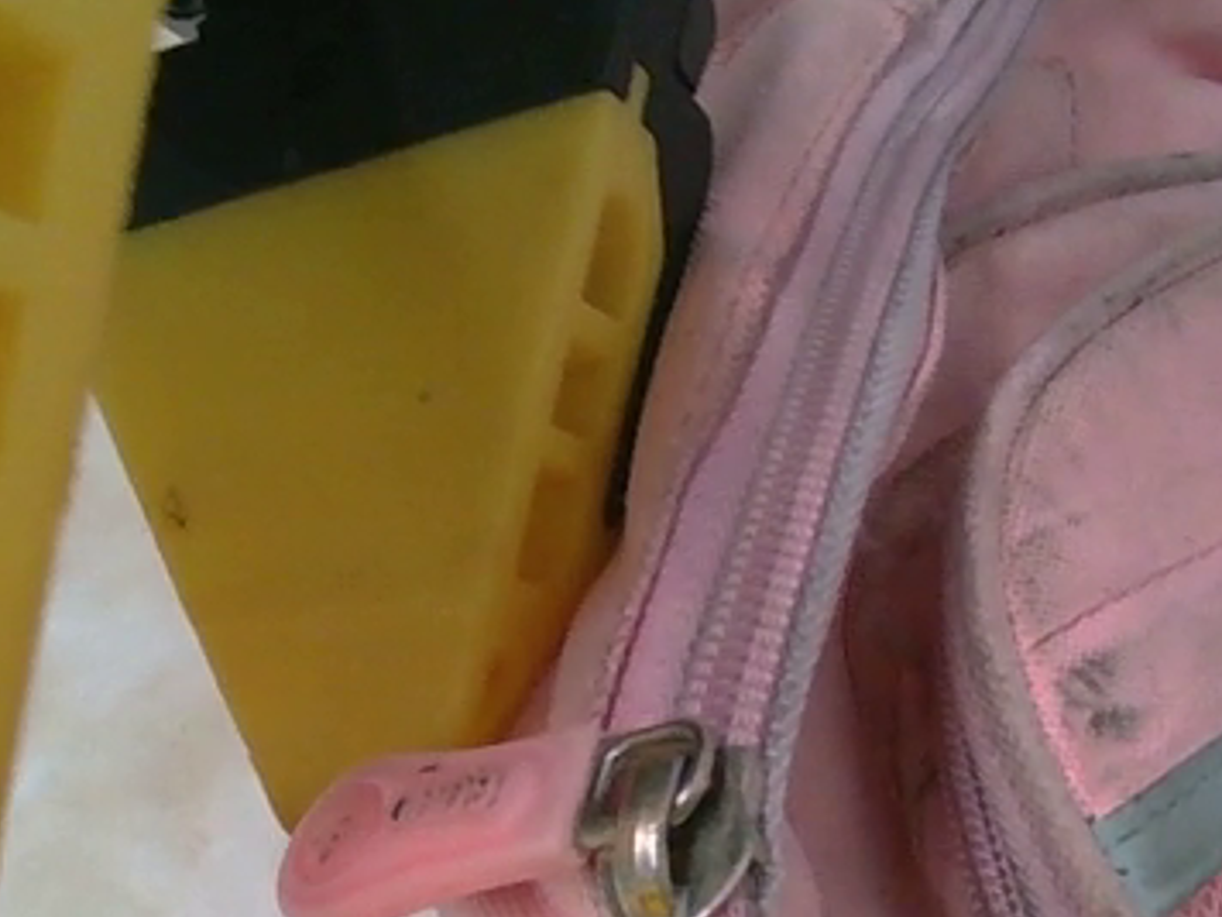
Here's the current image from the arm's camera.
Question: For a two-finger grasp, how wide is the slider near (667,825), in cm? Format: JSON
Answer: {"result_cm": 1.1}

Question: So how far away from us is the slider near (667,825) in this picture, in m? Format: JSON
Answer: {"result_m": 0.080}

